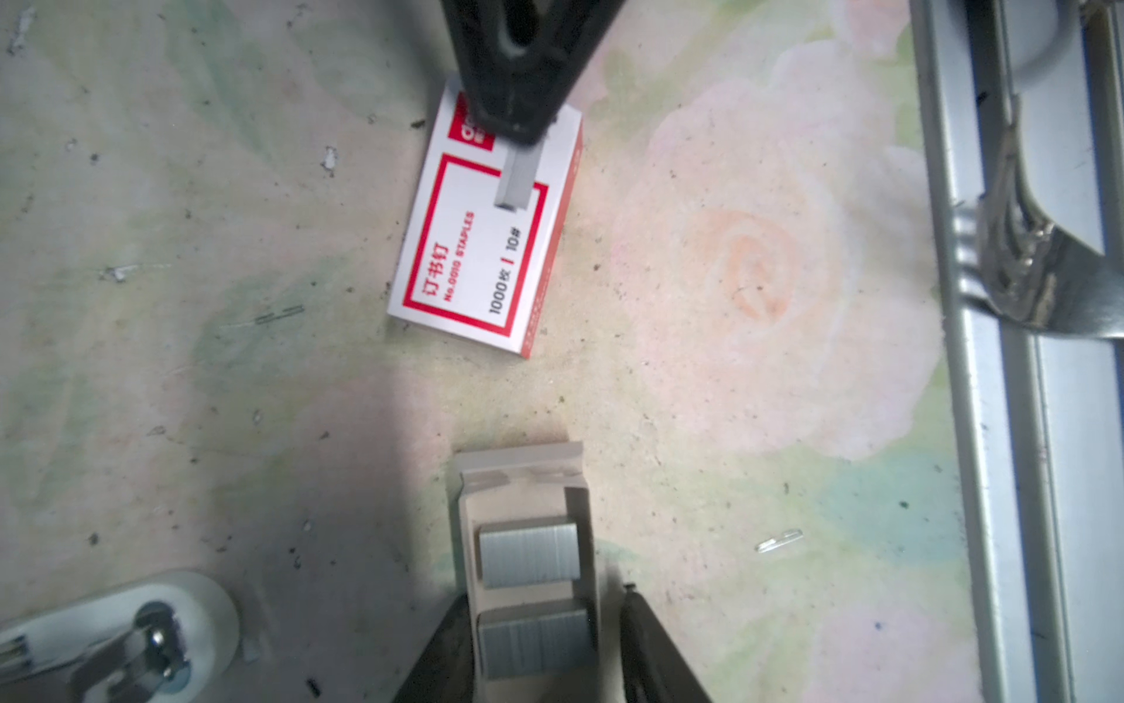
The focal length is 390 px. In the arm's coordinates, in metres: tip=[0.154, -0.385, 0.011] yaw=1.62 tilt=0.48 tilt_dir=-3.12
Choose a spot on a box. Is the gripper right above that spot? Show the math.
Box: at (477, 250)
Going straight down, the gripper lands at: (543, 613)
Gap right in the image ≈ -0.015 m
Gap up in the image ≈ 0.077 m
Image right, in the arm's axes = (cos(yaw), sin(yaw)) = (cos(1.62), sin(1.62)) = (-0.049, 0.999)
Image up, in the arm's axes = (-sin(yaw), cos(yaw)) = (-0.999, -0.049)
Move = gap right × image right + gap up × image up = -0.015 × (-0.049, 0.999) + 0.077 × (-0.999, -0.049) = (-0.076, -0.019) m
New position = tip + move = (0.154, -0.385) + (-0.076, -0.019) = (0.078, -0.404) m
Distance to move = √((-0.076)² + (-0.019)²) = 0.078 m
Lined up (within 0.02 m)? 0.078 ≥ 0.02, so no
